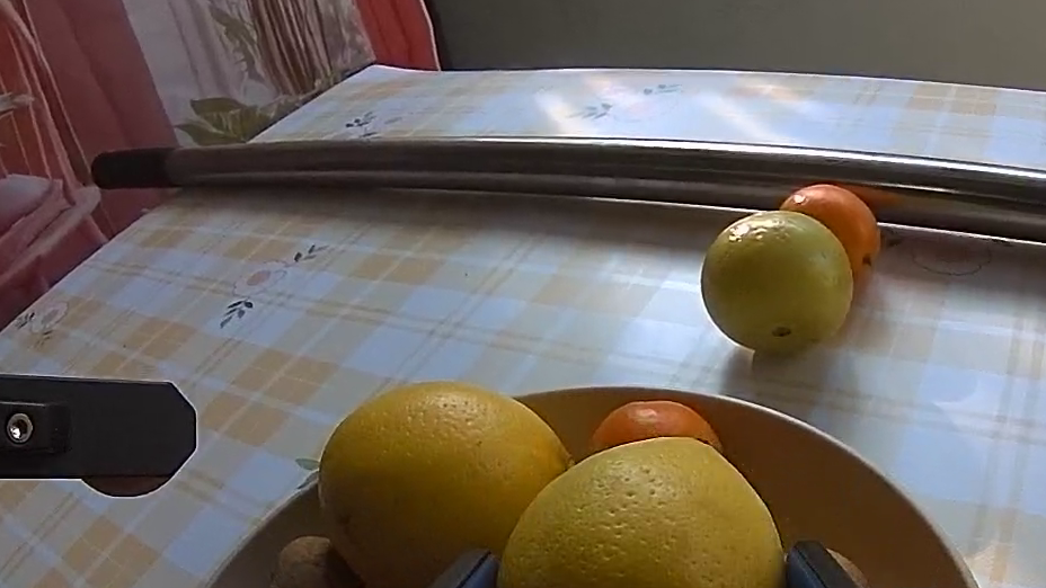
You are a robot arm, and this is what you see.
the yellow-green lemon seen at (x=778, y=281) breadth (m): 0.05
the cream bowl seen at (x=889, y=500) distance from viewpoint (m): 0.19
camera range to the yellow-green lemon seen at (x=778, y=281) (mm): 255
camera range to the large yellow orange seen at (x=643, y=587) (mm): 118
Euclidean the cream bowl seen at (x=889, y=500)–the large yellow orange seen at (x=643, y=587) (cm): 9
